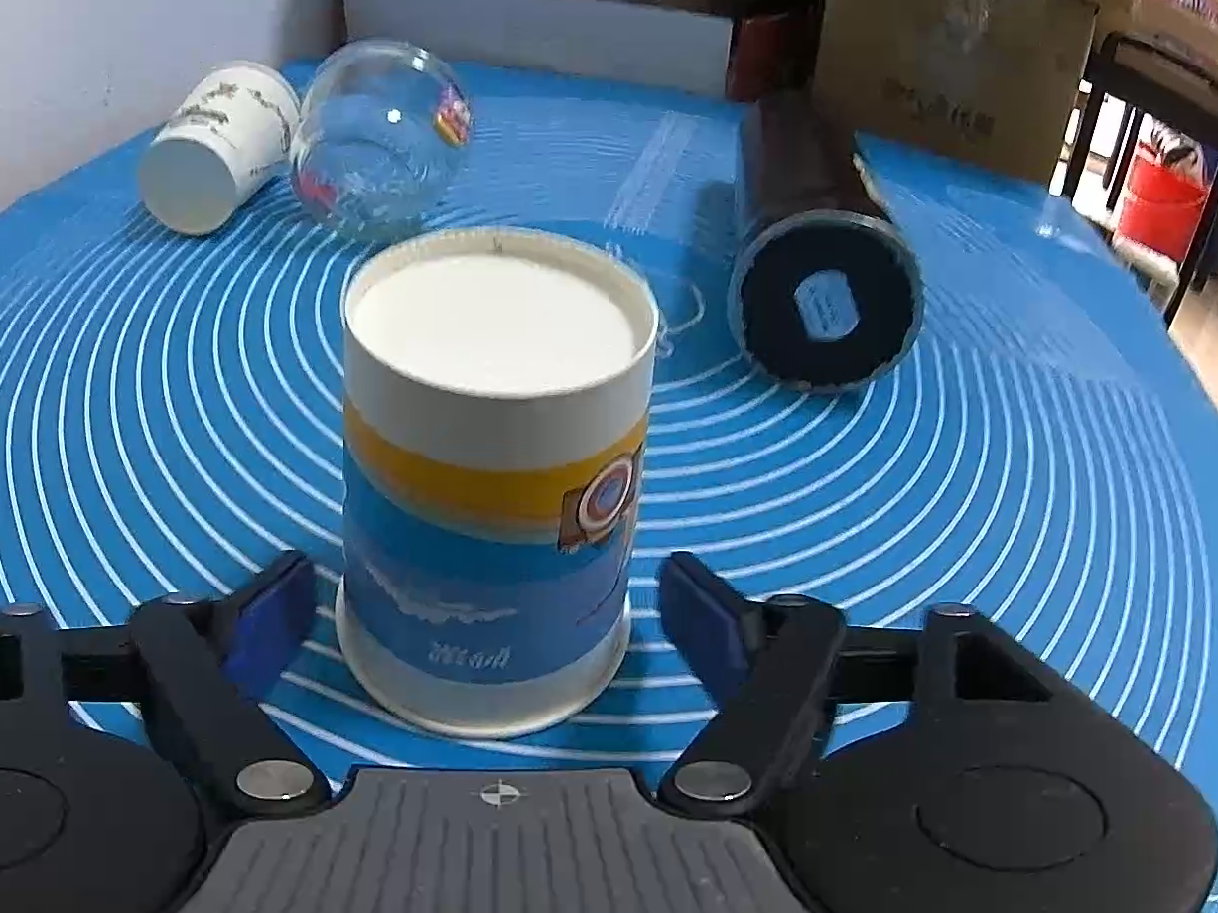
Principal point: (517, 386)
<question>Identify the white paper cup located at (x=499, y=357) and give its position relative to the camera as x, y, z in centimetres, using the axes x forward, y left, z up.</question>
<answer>10.1, 0.1, 0.5</answer>
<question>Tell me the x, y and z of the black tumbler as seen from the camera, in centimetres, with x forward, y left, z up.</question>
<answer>22.1, -10.3, 3.4</answer>
